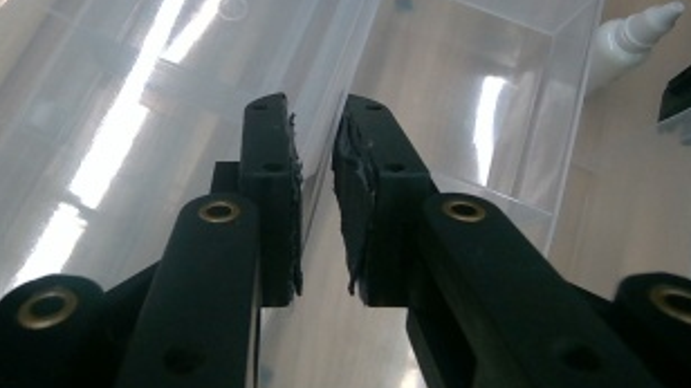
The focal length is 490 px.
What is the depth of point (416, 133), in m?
0.307
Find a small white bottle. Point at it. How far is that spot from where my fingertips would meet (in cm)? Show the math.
Where the fingertips would meet: at (321, 152), depth ~ 11.2 cm
Small white bottle: at (627, 37), depth ~ 26.0 cm
Forward = object depth - fingertip depth = 26.0 - 11.2 = 14.8 cm
Right of the fingertips ~ 17.8 cm
Down from the fingertips ~ -6.0 cm
Straight-line distance = sqrt(forward**2 + right**2 + down**2) = sqrt(14.8**2 + 17.8**2 + (-6.0)**2) = 23.9 cm
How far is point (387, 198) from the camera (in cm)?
8.2
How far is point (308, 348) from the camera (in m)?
0.265
